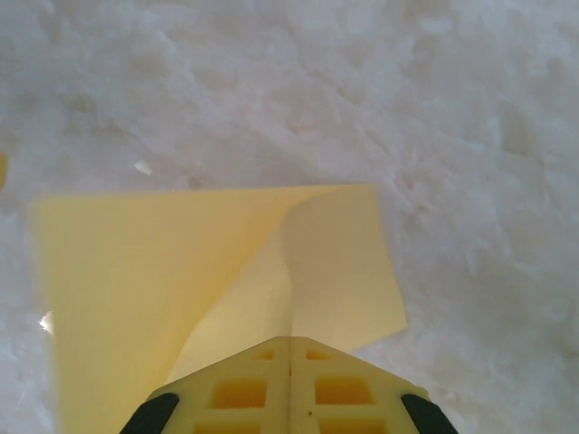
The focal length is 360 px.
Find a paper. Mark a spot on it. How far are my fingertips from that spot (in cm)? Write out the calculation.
Where the fingertips would meet: pixel (292, 355), depth ≈ 9.3 cm
Paper: pixel (202, 275), depth ≈ 22.5 cm
Forward = object depth − fingertip depth = 22.5 − 9.3 = 13.2 cm
Right of the fingertips ≈ -5.6 cm
Down from the fingertips ≈ -0.1 cm
Straight-line distance = √(forward² + right² + down²) = √(13.2² + (-5.6)² + (-0.1)²) = 14.3 cm
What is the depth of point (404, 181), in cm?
24.2
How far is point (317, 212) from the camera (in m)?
0.234
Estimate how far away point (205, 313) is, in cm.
22.3
